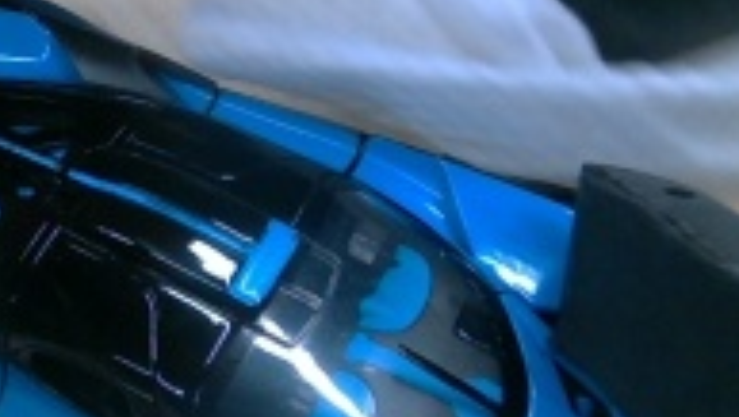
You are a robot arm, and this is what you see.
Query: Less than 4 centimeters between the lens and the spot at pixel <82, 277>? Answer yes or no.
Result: no
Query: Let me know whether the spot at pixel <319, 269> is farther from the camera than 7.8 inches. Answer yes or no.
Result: no
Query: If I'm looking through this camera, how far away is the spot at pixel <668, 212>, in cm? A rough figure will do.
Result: 8 centimeters
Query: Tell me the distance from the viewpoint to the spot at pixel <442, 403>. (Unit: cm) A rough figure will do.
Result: 10 centimeters
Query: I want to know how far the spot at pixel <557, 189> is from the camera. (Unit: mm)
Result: 125 millimeters
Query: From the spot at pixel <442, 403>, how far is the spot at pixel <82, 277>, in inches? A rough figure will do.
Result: 2 inches
